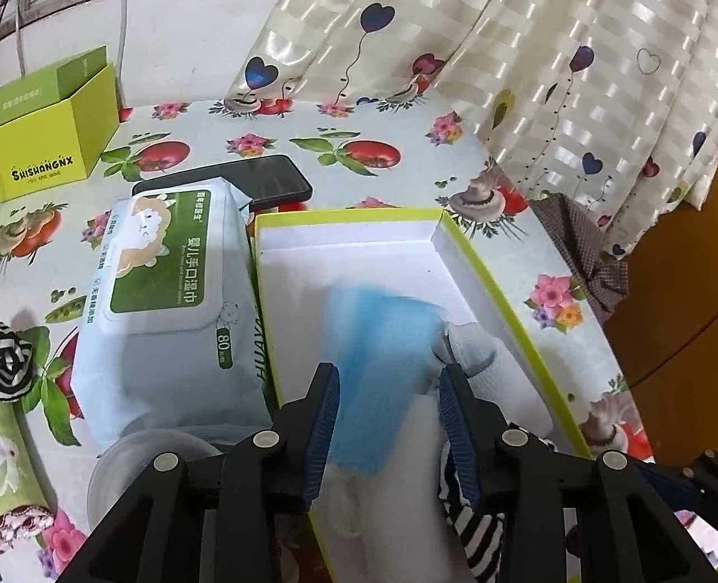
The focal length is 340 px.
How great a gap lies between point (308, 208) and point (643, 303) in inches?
34.71

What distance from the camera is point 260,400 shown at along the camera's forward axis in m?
0.141

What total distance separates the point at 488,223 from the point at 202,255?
260 mm

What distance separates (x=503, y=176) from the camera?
31.2 centimetres

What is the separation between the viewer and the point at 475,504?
0.217 ft

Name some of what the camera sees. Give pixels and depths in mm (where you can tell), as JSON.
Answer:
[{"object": "white rolled cloth", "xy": [478, 353], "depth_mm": 160}, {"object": "blue cloth", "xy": [383, 359]}, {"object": "lime box", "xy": [27, 136]}, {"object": "phone", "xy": [272, 181], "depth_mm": 295}, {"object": "black-and-white striped cloth", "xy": [478, 537], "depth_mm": 111}]

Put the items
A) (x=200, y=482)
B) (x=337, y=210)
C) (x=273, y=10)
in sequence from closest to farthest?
(x=200, y=482) < (x=337, y=210) < (x=273, y=10)

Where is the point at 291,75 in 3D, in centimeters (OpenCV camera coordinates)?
(-9.6, -28.8, 38.7)

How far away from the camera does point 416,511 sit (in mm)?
130

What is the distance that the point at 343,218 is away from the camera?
247mm

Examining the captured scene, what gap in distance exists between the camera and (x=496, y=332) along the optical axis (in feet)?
0.734

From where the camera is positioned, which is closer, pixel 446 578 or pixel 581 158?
pixel 446 578

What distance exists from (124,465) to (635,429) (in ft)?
1.043

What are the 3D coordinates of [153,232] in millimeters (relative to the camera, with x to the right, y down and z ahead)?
(-106, -30, 152)

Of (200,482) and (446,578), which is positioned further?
(446,578)

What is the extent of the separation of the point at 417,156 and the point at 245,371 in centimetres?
33.4

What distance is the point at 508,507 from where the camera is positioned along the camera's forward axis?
64 mm

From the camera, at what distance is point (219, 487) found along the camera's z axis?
67 mm
